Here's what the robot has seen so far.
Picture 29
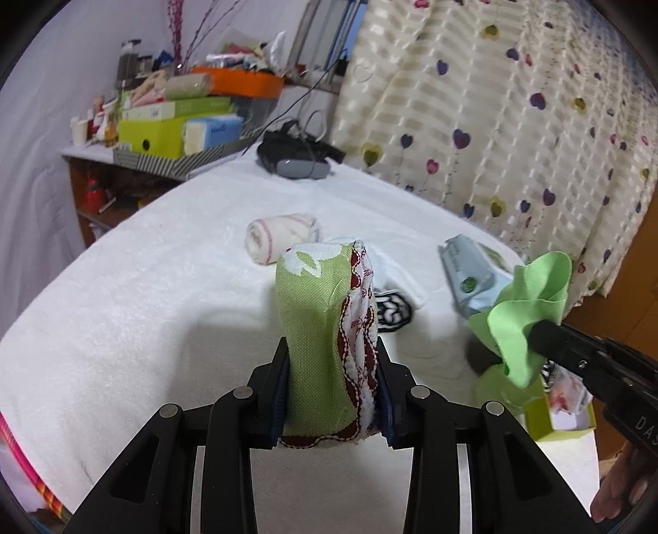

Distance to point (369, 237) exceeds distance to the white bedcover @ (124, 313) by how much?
7.9 inches.
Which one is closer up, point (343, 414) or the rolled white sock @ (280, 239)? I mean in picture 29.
Point (343, 414).
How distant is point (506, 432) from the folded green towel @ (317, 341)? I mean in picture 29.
3.1 inches.
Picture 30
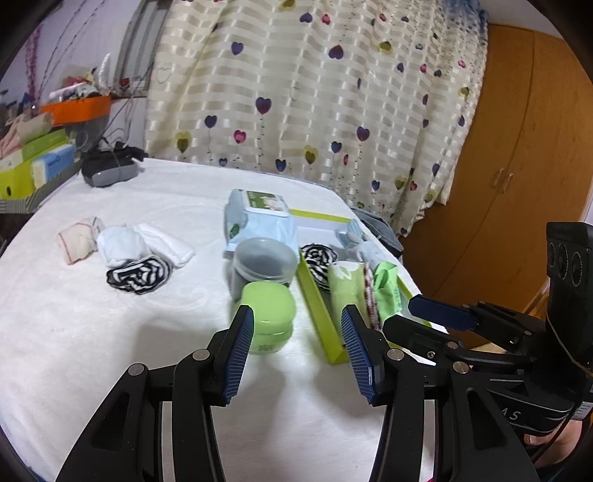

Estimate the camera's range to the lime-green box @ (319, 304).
9.9 inches.
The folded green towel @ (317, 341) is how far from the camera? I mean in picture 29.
4.0 inches.
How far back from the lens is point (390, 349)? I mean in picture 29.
8.6 inches.
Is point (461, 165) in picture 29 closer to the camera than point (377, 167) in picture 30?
Yes.
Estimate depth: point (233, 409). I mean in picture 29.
2.7 inches.
